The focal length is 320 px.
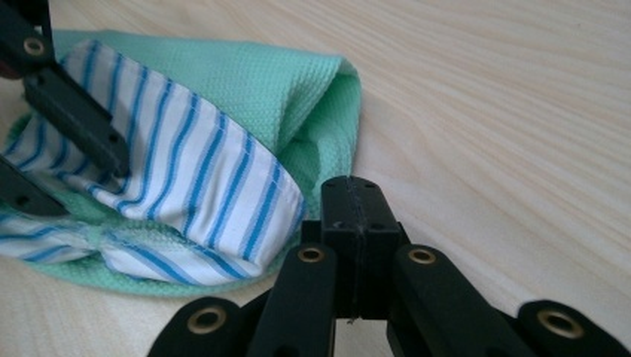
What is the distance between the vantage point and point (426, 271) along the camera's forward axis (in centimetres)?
6.3

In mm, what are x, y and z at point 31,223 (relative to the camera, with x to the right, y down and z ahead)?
(-121, 20, 137)

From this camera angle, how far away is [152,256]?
0.405 feet

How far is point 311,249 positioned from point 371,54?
0.157 m

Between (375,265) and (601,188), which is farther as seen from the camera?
(601,188)

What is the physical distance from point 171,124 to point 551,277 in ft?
0.519

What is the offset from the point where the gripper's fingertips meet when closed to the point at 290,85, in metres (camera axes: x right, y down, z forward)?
(-0.018, -0.043, 0.016)

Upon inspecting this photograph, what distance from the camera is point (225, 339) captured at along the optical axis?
0.051 m

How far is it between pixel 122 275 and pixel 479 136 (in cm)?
17.2

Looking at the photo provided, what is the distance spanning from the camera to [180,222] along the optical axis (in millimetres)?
121

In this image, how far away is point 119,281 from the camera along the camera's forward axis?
131mm

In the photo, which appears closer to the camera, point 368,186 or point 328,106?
point 368,186

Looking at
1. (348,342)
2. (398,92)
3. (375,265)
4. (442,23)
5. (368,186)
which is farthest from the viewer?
(442,23)

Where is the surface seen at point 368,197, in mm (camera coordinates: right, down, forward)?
(14, 5, 87)

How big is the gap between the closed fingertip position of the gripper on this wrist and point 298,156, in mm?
44

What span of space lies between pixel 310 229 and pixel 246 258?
0.038 metres

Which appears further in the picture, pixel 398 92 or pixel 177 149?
pixel 398 92

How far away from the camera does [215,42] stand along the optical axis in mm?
147

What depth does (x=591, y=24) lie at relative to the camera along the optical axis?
0.622 feet

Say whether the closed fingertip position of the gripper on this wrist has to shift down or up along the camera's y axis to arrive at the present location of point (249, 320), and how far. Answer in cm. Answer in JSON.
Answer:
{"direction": "down", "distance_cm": 1.9}

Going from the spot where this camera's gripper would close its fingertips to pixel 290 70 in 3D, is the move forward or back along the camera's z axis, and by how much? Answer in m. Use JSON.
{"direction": "forward", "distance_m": 0.019}

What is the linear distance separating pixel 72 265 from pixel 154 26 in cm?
17.8

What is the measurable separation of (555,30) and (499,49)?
1.50 inches

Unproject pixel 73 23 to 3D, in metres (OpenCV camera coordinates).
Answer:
(-0.187, -0.120, 0.249)

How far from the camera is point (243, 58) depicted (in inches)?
5.38

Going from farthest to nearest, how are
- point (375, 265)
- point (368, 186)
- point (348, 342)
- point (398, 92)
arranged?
point (398, 92)
point (348, 342)
point (368, 186)
point (375, 265)

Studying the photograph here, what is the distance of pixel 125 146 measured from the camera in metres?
0.123
